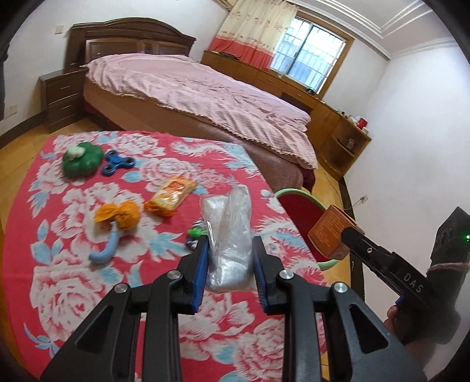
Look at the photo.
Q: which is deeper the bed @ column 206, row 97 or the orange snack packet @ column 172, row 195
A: the bed
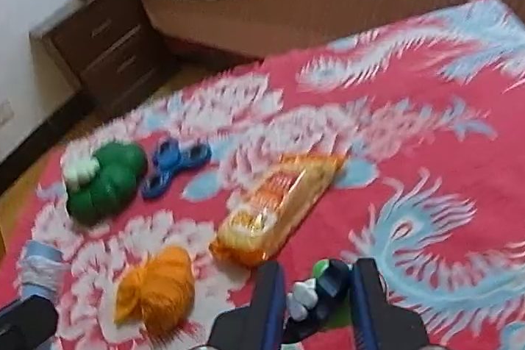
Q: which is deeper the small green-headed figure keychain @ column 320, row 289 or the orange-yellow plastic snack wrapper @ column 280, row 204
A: the orange-yellow plastic snack wrapper
